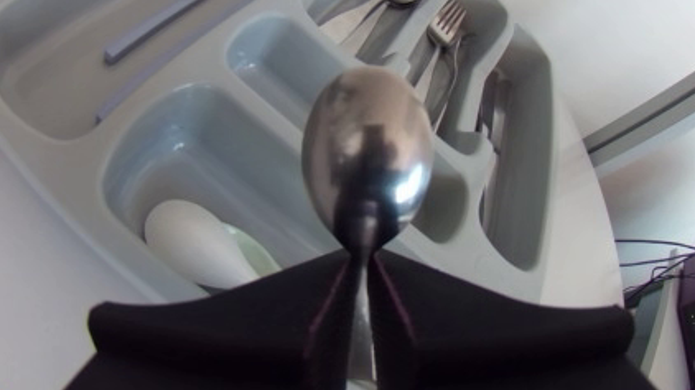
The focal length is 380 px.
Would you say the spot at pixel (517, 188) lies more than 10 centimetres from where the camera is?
yep

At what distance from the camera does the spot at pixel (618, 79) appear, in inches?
about 22.8 inches

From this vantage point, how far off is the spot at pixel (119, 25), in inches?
about 5.7 inches

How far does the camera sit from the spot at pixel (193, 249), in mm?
about 128 millimetres

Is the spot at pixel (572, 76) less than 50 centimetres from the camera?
nope

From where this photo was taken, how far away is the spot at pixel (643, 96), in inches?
about 22.7 inches

